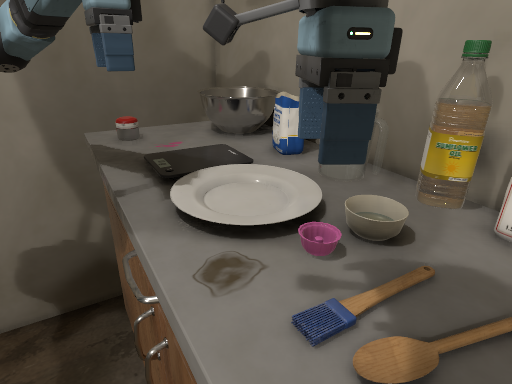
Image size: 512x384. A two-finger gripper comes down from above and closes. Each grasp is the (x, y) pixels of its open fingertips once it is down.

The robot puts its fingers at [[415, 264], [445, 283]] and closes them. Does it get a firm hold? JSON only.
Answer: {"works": false, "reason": "off_balance"}

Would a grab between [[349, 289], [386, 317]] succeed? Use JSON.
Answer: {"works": true}

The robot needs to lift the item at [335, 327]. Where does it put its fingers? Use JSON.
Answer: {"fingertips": [[361, 289], [388, 310]]}

